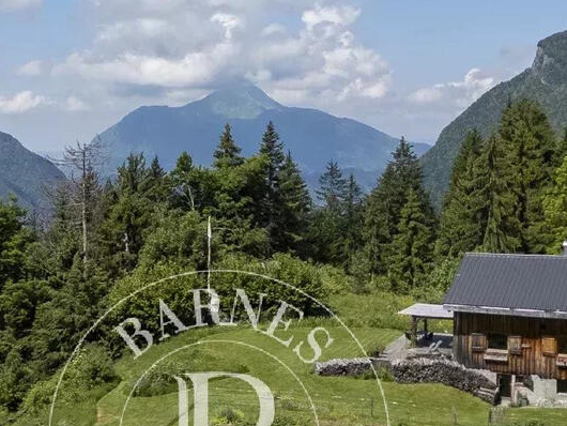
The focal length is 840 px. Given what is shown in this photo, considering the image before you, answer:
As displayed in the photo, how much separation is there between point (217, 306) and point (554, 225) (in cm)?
2526

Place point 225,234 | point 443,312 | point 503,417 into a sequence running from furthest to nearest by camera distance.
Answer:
1. point 225,234
2. point 443,312
3. point 503,417

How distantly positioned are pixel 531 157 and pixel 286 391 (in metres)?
43.9

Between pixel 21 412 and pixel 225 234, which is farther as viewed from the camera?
pixel 225 234

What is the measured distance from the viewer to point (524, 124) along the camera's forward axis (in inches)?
3097

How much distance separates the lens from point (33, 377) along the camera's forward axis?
58.8 meters

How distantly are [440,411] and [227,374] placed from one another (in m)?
9.59

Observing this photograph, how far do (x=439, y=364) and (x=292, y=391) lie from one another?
7.48m

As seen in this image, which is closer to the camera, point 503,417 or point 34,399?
point 503,417

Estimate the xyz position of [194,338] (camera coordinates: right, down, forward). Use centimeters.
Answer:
(-560, 775, 5258)

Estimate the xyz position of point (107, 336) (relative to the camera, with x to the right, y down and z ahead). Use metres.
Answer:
(-12.39, 8.64, 59.03)

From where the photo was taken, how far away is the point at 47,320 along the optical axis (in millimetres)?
62041

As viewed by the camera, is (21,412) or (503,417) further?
(21,412)

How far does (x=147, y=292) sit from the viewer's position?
56805mm

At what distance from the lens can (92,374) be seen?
4740cm

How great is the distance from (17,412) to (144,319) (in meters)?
11.0

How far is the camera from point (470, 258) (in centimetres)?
4728

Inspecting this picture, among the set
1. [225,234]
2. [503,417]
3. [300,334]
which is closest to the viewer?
[503,417]

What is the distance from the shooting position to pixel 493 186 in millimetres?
80072

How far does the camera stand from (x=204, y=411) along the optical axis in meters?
36.8

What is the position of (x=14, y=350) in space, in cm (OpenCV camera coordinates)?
(-1988, 1013, 6167)

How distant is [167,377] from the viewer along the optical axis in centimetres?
4405

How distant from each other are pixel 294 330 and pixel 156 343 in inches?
374
